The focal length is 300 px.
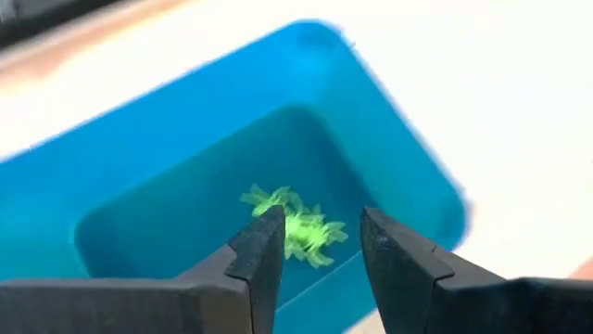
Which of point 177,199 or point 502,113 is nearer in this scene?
point 177,199

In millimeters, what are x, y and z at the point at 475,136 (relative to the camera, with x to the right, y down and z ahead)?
(126, -23, 212)

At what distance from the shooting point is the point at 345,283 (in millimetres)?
169

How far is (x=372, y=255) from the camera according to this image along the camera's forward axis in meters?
0.092

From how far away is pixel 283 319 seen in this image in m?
0.170

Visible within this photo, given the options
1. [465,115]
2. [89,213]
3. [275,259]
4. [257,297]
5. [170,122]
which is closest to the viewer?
[257,297]

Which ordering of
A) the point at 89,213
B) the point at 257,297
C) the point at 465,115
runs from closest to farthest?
the point at 257,297, the point at 89,213, the point at 465,115

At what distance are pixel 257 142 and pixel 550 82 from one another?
0.754 feet

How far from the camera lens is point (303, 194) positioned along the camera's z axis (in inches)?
7.45

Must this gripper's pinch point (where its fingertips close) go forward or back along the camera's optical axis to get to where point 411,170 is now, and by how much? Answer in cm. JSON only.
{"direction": "forward", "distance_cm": 3.9}

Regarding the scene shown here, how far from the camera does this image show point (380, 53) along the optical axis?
0.223 m

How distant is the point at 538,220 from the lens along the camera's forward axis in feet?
0.657

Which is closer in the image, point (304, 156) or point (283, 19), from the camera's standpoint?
point (304, 156)

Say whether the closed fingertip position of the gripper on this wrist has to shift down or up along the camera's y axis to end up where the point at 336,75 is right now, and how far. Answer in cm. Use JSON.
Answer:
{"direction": "up", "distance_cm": 7.0}

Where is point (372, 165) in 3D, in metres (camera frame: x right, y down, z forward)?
(0.044, -0.002, 0.178)

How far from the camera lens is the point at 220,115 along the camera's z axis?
174 millimetres

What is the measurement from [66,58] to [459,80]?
278 mm

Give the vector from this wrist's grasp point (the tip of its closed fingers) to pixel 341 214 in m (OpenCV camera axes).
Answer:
(0.017, 0.009, 0.079)

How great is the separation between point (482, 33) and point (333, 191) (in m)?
0.179

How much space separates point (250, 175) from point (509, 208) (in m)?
0.174

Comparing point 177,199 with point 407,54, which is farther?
point 407,54

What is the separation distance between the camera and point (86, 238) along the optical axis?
17.2 cm

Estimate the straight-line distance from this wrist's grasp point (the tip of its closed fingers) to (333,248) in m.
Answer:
0.080

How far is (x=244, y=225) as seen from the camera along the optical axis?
7.17 inches

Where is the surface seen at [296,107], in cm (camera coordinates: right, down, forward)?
(-0.1, -4.2, 20.3)

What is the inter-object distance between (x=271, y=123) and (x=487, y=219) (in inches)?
6.16
